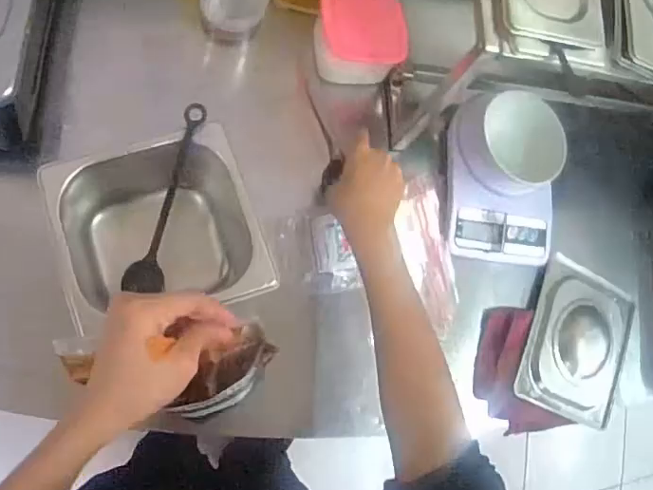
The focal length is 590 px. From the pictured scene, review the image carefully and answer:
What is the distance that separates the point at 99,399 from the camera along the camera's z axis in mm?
330

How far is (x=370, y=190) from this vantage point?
0.53 meters

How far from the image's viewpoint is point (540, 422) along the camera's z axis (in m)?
0.63

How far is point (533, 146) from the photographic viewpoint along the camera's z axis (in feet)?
1.99

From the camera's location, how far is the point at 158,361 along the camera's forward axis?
335mm

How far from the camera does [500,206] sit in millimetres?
643

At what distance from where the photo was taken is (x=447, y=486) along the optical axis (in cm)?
37.2

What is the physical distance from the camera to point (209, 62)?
697 millimetres
